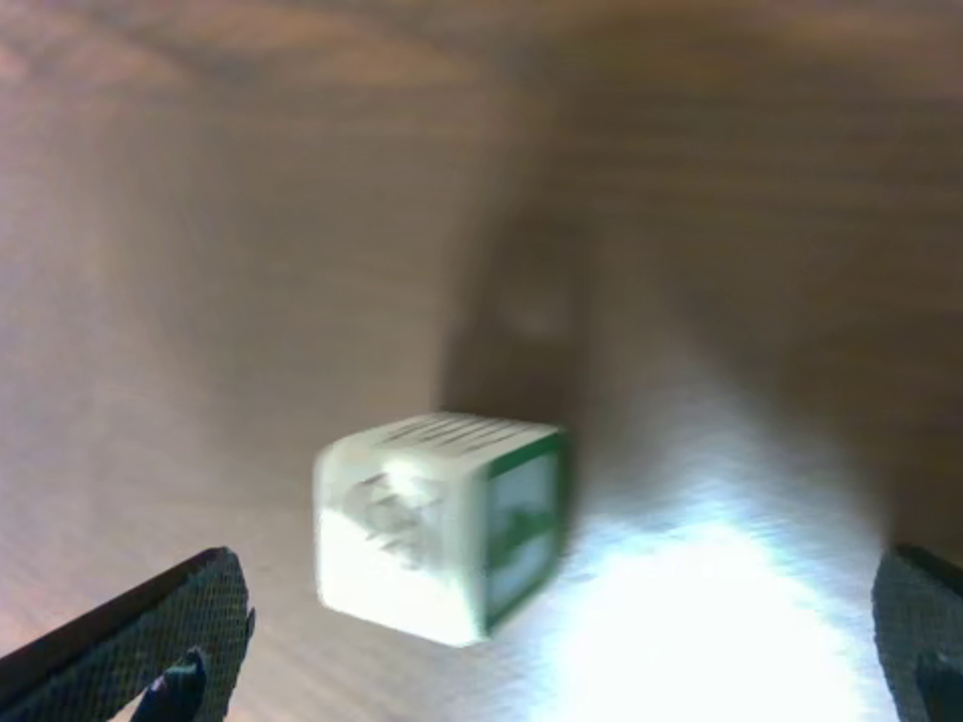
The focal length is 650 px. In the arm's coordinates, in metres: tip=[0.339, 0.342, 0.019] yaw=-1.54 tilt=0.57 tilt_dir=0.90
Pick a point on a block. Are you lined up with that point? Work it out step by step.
Block: at (444, 484)
Where the gripper would land: (618, 538)
Gap right in the image ≈ -0.016 m
Gap up in the image ≈ 0.015 m
Image right, in the arm's axes = (cos(yaw), sin(yaw)) = (cos(-1.54), sin(-1.54)) = (0.031, -1.000)
Image up, in the arm's axes = (-sin(yaw), cos(yaw)) = (1.000, 0.031)
Move = gap right * image right + gap up * image up = -0.016 * (0.031, -1.000) + 0.015 * (1.000, 0.031) = (0.015, 0.016) m
Goal = tip + move = (0.339, 0.342) + (0.015, 0.016) = (0.354, 0.358) m
Distance to move = sqrt(0.015^2 + 0.016^2) = 0.022 m
Lined up (within 0.02 m)? 0.022 >= 0.02, so no
